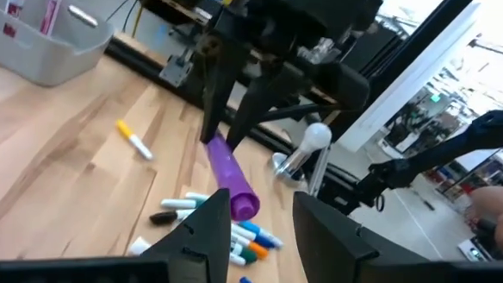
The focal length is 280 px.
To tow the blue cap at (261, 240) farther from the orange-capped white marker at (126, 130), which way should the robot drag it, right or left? right
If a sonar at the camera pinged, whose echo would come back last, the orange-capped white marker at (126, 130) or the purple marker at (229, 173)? the orange-capped white marker
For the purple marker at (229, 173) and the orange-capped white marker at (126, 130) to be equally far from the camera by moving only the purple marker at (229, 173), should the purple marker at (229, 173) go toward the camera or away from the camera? away from the camera
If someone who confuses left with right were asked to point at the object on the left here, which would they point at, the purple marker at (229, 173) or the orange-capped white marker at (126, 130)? the purple marker
